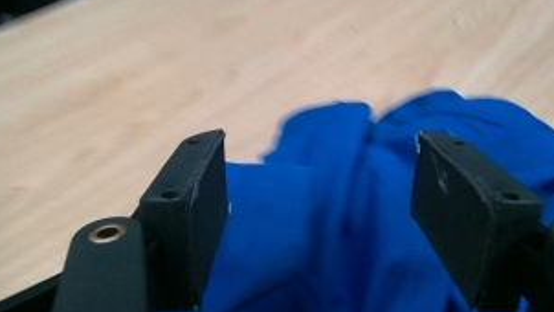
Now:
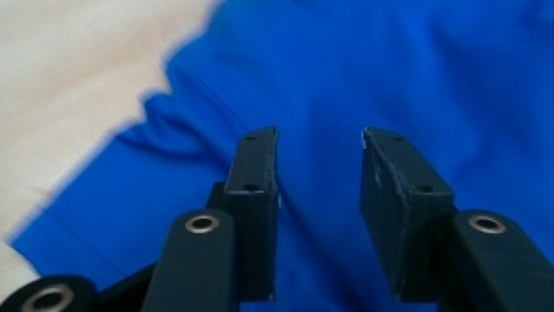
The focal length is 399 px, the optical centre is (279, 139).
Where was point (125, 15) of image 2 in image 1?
[86, 78]
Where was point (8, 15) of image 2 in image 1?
[3, 85]
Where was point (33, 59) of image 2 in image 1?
[19, 111]
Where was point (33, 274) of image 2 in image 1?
[5, 239]
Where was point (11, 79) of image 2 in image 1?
[2, 124]
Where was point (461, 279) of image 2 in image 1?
on the gripper
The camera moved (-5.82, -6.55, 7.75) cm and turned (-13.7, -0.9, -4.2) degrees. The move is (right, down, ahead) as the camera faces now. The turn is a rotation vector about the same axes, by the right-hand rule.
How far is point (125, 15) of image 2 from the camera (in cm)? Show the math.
Match in image 1: (86, 78)
Lens distortion: small
With the camera's turn undone = (86, 78) rotated by (13.7, 0.9, 4.2) degrees = (89, -40)
Disparity in y = -40 - 15 = -55 px
Pixels from centre = -40 - 139 = -179 px
Depth = (focal length × move down - pixels from centre × move ahead) / disparity = (399 × (-6.55) - (-179) × 7.75) / (-55) = (-2613.45 - (-1387.25)) / (-55) = -1226.2 / (-55) = 22.3 cm
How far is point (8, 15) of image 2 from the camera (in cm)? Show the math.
Match in image 1: (3, 85)
Lens distortion: small
With the camera's turn undone = (3, 85) rotated by (13.7, 0.9, 4.2) degrees = (2, -38)
Disparity in y = -38 - 15 = -53 px
Pixels from centre = -38 - 139 = -177 px
Depth = (focal length × move down - pixels from centre × move ahead) / disparity = (399 × (-6.55) - (-177) × 7.75) / (-53) = (-2613.45 - (-1371.75)) / (-53) = -1241.7 / (-53) = 23.4 cm
